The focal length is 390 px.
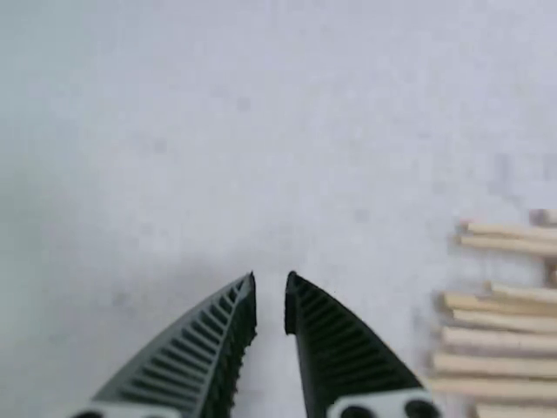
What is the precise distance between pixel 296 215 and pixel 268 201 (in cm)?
1.3

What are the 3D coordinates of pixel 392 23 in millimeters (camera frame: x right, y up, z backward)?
(53, 86, -182)

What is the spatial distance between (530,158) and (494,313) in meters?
0.07

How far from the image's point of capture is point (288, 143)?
0.553 feet

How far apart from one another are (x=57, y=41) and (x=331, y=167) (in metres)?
0.14

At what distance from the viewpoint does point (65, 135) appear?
17.5 centimetres

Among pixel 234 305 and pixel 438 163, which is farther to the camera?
pixel 438 163

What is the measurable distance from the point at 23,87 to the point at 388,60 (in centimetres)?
16.9

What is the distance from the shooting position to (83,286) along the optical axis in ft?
0.51

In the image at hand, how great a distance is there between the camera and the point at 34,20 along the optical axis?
7.62 inches

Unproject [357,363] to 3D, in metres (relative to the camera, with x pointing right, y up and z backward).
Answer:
(0.017, -0.034, -0.087)

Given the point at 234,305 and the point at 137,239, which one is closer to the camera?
the point at 234,305

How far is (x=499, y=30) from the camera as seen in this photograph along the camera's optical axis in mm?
178

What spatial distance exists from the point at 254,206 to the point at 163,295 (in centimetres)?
5.0

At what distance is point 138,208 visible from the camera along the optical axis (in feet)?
0.54

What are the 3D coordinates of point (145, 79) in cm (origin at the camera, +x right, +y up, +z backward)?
(-6.1, 6.0, -18.1)

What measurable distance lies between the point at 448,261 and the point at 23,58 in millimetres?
212

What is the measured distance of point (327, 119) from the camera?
0.17 meters

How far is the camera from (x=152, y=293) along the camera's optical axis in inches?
6.05

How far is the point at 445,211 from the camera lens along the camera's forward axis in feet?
0.51
